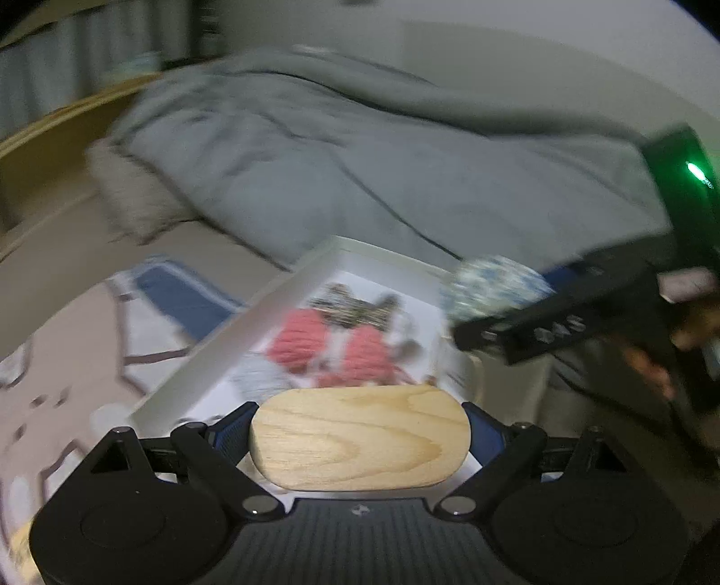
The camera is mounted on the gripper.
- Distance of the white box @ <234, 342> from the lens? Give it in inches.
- Estimated at 12 inches.
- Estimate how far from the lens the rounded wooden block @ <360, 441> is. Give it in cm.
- Maybe 12 centimetres.
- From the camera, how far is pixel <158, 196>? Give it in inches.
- Roughly 22 inches from the viewpoint.
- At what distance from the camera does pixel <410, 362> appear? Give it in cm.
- Depth: 32 centimetres.
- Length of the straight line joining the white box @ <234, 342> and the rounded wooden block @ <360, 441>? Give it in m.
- That's roughly 0.23 metres.
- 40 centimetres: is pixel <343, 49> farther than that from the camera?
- Yep
